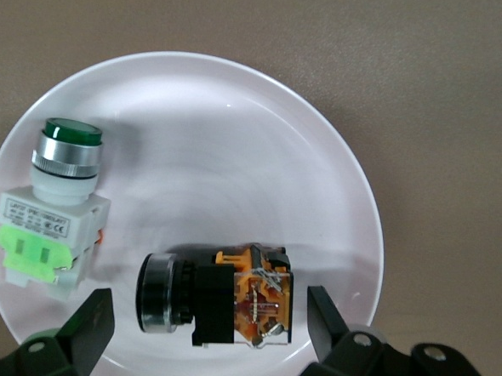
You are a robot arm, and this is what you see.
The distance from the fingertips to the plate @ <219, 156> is 0.068 meters.
